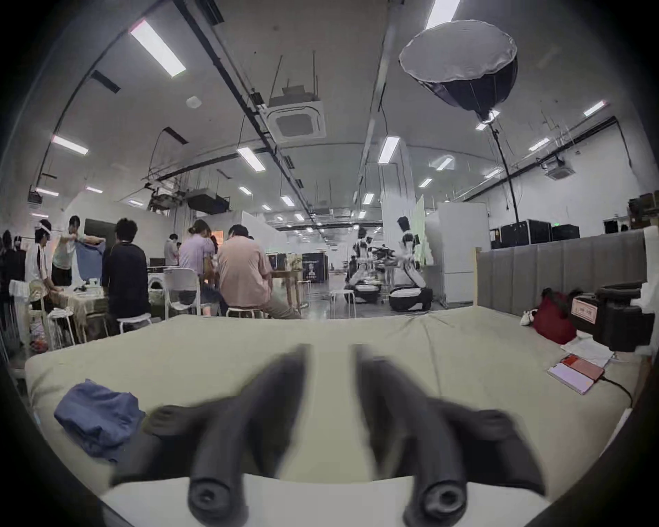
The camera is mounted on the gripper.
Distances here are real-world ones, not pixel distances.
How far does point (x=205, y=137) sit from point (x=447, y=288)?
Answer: Close to 7.41 metres.
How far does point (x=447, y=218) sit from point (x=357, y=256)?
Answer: Close to 1.88 metres.
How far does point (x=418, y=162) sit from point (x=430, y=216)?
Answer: Close to 4.09 metres.
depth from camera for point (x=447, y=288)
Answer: Point (x=447, y=288) sits about 2.84 metres away.
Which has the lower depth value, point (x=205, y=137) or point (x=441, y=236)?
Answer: Pretty sure it's point (x=441, y=236).
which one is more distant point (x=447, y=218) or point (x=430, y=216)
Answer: Point (x=430, y=216) is deeper.
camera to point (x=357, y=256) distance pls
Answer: Close to 3.94 metres.
